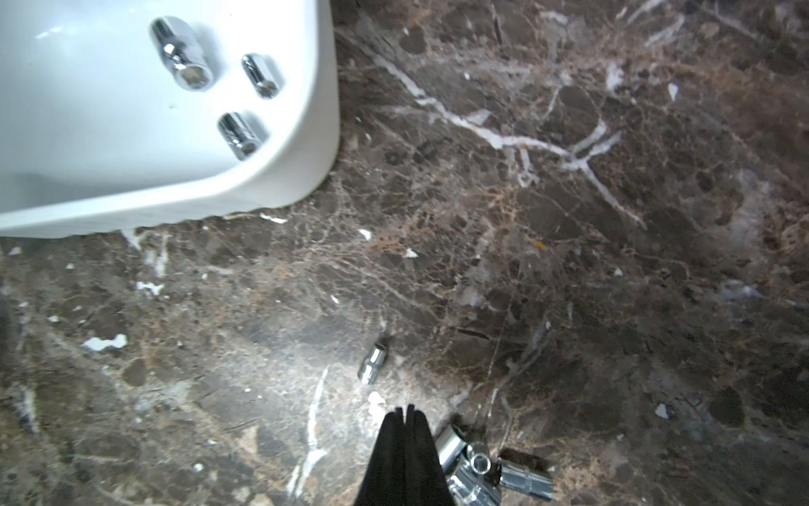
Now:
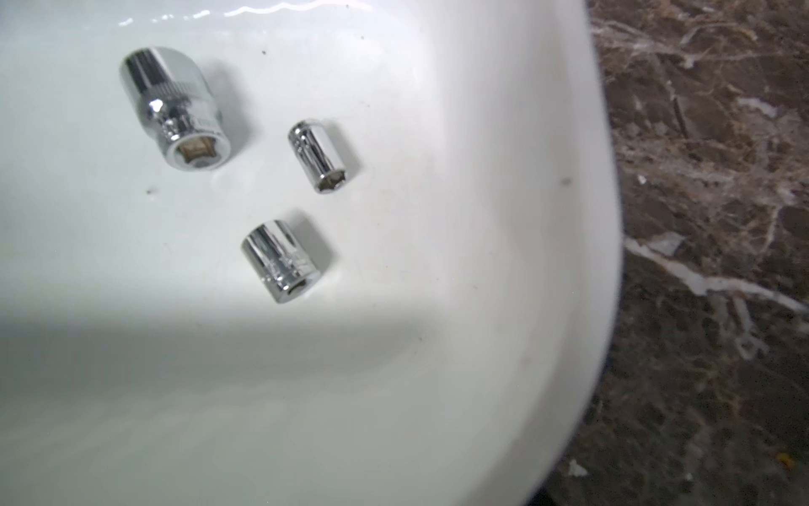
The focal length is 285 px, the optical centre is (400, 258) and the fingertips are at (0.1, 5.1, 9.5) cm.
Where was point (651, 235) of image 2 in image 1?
[469, 112]
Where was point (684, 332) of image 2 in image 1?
[485, 172]
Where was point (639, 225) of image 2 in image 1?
[461, 106]
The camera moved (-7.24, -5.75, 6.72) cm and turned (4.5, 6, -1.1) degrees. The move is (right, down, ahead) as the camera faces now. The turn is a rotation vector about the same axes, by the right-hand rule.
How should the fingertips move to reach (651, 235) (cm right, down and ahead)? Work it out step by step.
Match in image 1: (469, 112)
Lens distortion: small
Without the rotation = (469, 112) rotated by (-4.5, -6, 1.1) degrees = (439, 143)
Disparity in x = 439 − 651 = -212 px
Pixels from centre = 439 − 400 = 39 px
Depth = (focal length × move right − pixels from centre × move ahead) / disparity = (285 × (-7.24) − 39 × 6.72) / (-212) = (-2063.4 − 262.08) / (-212) = -2325.48 / (-212) = 11.0 cm
Right of the camera = (x − centre x) × depth / focal length = (651 − 400) × 11.0 / 285 = 9.7 cm
Down from the camera = (y − centre y) × depth / focal length = (235 − 258) × 11.0 / 285 = -0.9 cm
Offset = (right, down, depth) − fingertips = (9.7, -0.9, 11.0) − (0.1, 5.1, 9.5) = (9.6, -6.0, 1.5) cm
Would the fingertips close on that exact spot? no
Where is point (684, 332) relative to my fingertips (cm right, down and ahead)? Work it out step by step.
Match in image 1: (485, 172)
Lens distortion: small
Without the rotation = (485, 172) rotated by (-4.5, -6, 1.1) degrees = (453, 199)
Disparity in x = 453 − 684 = -231 px
Pixels from centre = 453 − 400 = 53 px
Depth = (focal length × move right − pixels from centre × move ahead) / disparity = (285 × (-7.24) − 53 × 6.72) / (-231) = (-2063.4 − 356.16) / (-231) = -2419.56 / (-231) = 10.5 cm
Right of the camera ≈ 10.5 cm
Down from the camera ≈ 2.5 cm
Offset = (right, down, depth) − fingertips = (10.5, 2.5, 10.5) − (0.1, 5.1, 9.5) = (10.4, -2.6, 1.0) cm
Would the fingertips close on that exact spot? no
